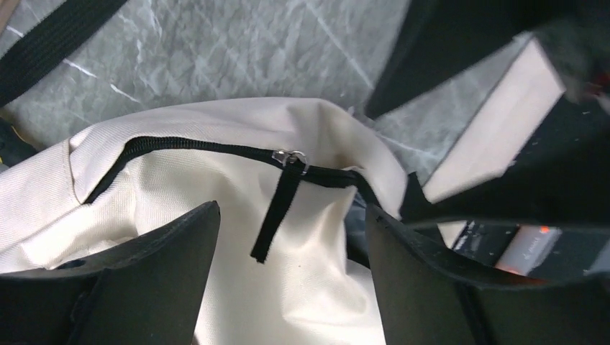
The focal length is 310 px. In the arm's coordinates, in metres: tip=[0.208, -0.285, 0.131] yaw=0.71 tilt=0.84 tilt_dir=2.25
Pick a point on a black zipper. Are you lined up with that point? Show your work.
Black zipper: pixel (288, 161)
Where the gripper would land, going straight down: (291, 208)
Error right in the picture ≈ -0.002 m
Error up in the picture ≈ 0.024 m
Picture right, in the arm's axes = (cos(yaw), sin(yaw)) = (cos(0.71), sin(0.71)) = (0.758, 0.652)
Picture up, in the arm's axes = (-sin(yaw), cos(yaw)) = (-0.652, 0.758)
Move = error right * picture right + error up * picture up = -0.002 * (0.758, 0.652) + 0.024 * (-0.652, 0.758) = (-0.017, 0.017) m
New position = tip + move = (0.208, -0.285) + (-0.017, 0.017) = (0.191, -0.268) m
Length of the move = sqrt((-0.017)^2 + 0.017^2) = 0.024 m
Lined up (within 0.02 m)? 0.024 >= 0.02, so no
